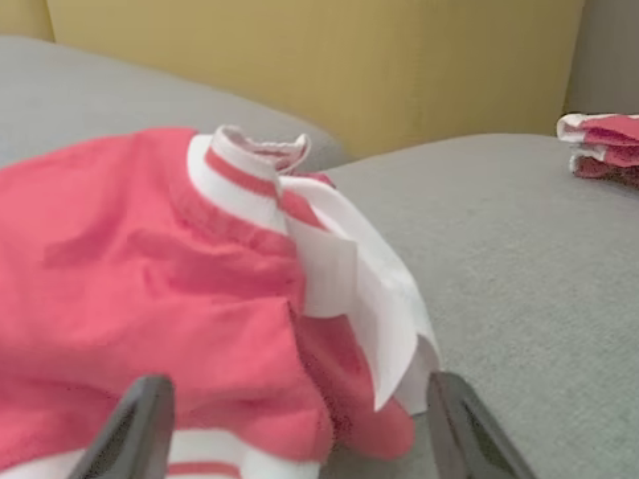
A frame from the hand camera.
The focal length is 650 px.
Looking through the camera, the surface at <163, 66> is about 114.4 cm away.
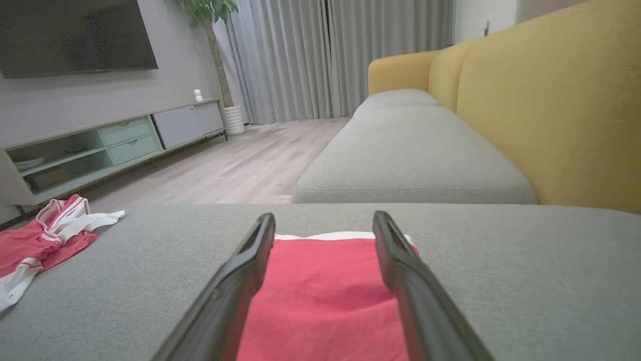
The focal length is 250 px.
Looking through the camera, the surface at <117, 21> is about 203.8 cm away.
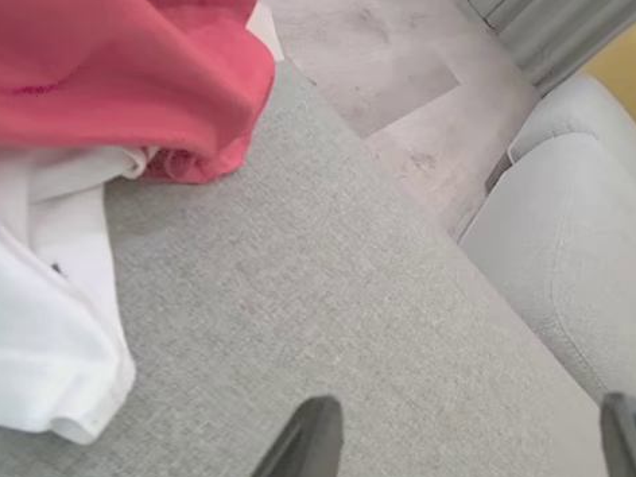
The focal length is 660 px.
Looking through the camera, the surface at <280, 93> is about 38.3 cm away.
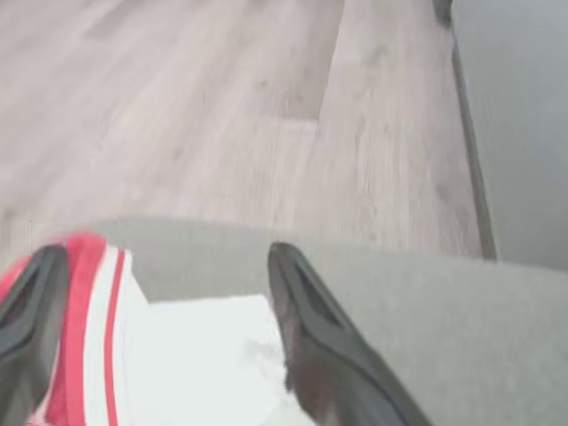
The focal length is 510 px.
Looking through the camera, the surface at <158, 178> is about 97.9 cm away.
